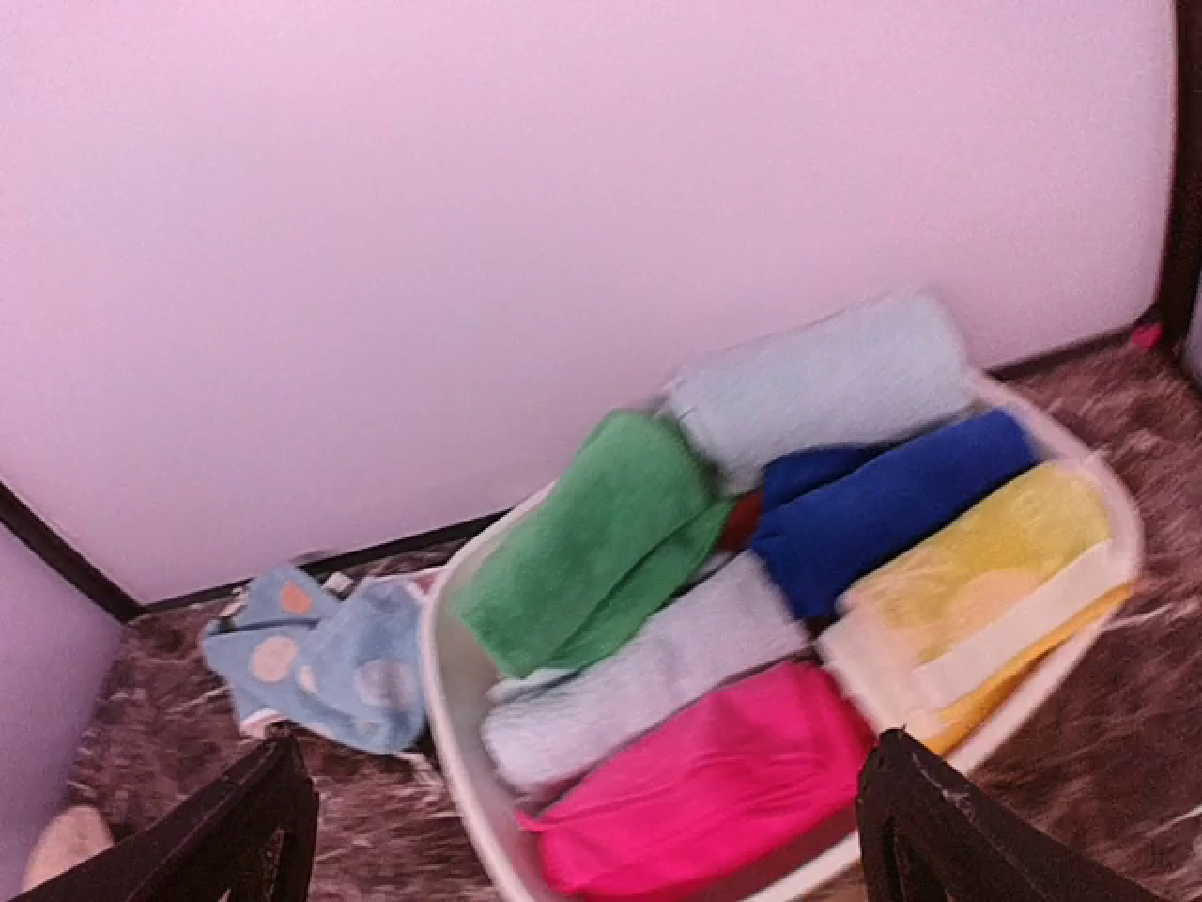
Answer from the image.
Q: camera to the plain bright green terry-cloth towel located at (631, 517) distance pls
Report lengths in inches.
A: Looks like 13.0 in.
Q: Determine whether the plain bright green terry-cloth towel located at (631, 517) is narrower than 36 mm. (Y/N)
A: N
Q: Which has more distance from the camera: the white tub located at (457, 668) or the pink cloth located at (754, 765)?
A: The white tub is further away.
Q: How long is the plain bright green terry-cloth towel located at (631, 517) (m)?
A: Somewhere around 0.152 m.
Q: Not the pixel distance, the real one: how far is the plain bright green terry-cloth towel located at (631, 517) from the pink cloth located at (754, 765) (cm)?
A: Straight line: 13.9 cm.
